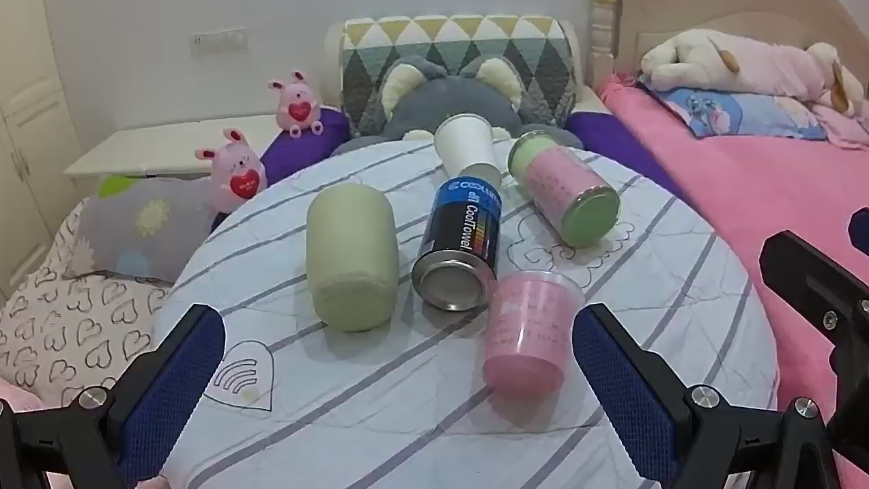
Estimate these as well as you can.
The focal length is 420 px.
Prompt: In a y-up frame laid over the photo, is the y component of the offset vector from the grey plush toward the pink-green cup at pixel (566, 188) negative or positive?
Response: negative

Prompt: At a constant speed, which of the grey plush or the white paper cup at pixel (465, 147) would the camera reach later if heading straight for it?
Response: the grey plush

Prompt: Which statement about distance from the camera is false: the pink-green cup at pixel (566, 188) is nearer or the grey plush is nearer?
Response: the grey plush is nearer

